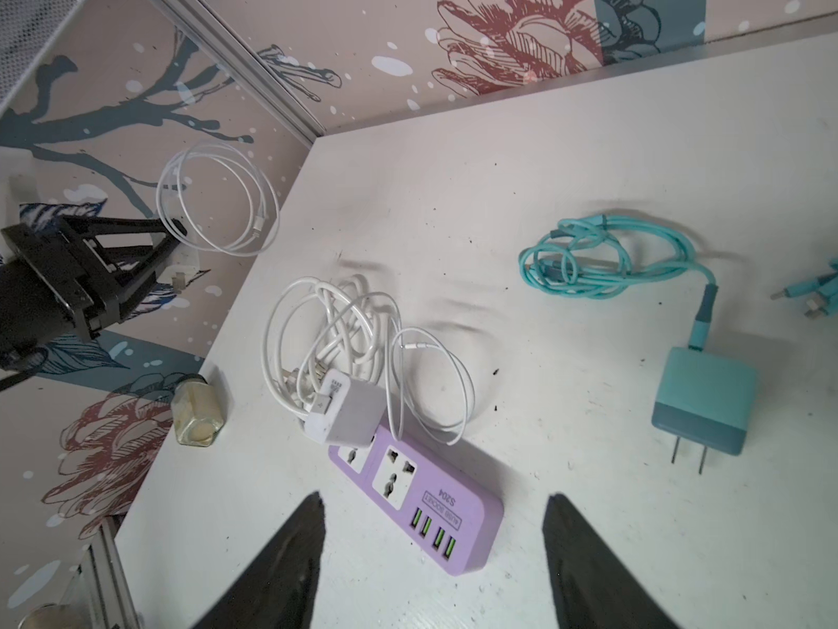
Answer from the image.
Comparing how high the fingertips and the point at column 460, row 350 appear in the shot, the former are lower.
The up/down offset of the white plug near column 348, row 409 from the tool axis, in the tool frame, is 96 millimetres down.
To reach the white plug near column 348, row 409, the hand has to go left.
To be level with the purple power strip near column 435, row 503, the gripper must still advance 104 millimetres.
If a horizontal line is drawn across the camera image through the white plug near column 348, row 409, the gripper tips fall below it.
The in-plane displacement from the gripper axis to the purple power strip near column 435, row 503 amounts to 1 millimetre to the left and 137 millimetres down.
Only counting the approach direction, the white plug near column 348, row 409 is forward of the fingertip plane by 148 millimetres.
